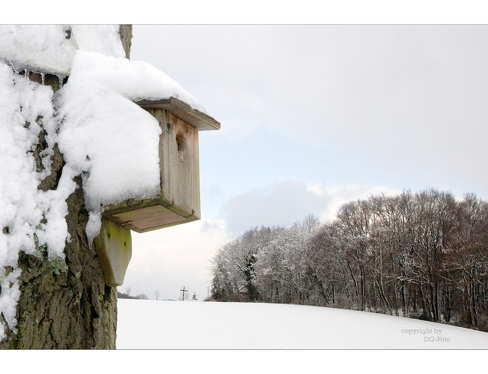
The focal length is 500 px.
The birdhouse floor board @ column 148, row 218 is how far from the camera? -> 991 millimeters
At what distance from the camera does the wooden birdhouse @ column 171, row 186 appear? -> 957 millimeters
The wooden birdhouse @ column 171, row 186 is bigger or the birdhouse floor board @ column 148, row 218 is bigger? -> The wooden birdhouse
